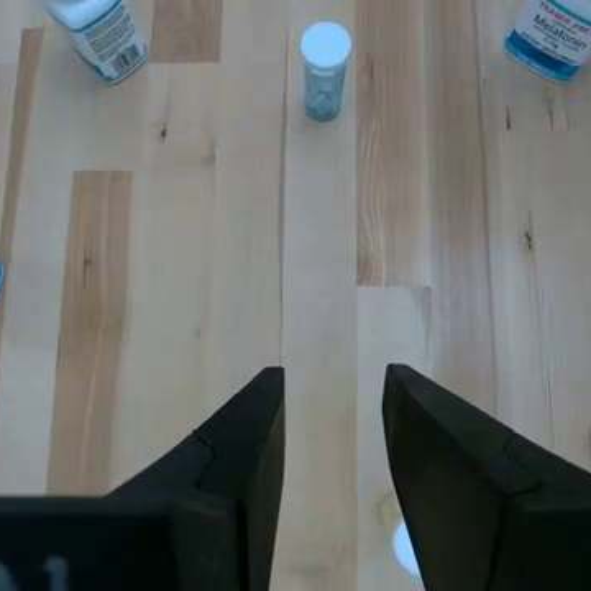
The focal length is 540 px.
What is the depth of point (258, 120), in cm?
33.6
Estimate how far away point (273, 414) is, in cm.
8.1
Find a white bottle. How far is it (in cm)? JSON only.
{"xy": [99, 23], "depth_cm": 29.4}
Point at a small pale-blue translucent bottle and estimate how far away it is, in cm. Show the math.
Location: (324, 40)
Edge pixels: (304, 71), (345, 71)
Apparent size = 345 − 304 = 41 px
Physical size ≈ 2.2 cm
Depth = focal length × physical size ÷ apparent size = 540 × 2.2 ÷ 41 = 29.0 cm
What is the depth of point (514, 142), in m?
0.325
